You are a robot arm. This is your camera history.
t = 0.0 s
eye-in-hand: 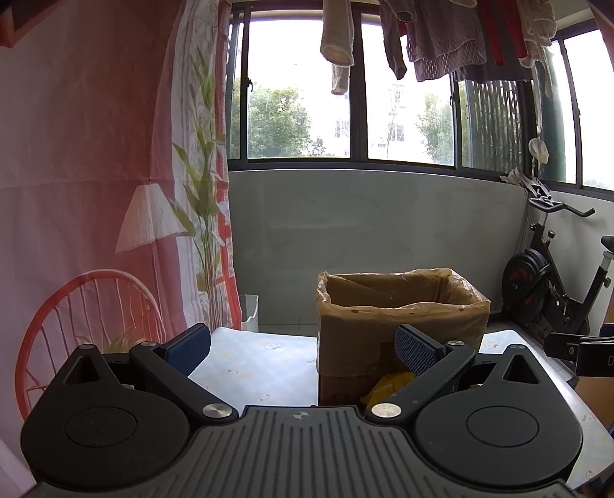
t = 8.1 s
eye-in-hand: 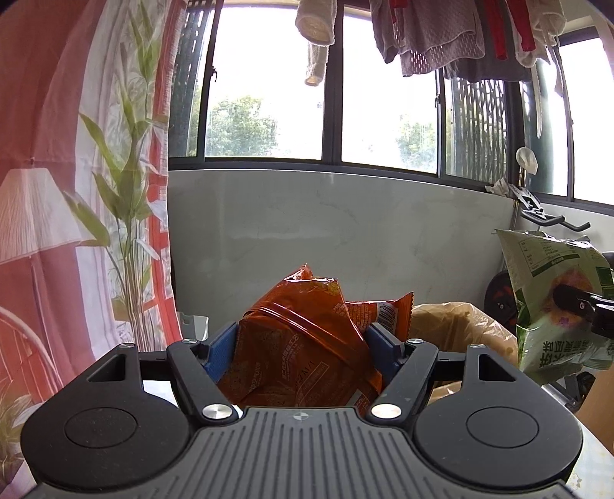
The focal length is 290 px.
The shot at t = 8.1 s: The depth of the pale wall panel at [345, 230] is 151 cm.
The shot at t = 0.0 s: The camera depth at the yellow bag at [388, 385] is 39 cm.
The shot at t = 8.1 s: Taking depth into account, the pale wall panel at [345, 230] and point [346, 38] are 122 cm apart.
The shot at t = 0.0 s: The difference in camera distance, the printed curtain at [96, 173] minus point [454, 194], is -130 cm.
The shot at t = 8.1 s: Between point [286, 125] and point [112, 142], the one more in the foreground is point [112, 142].
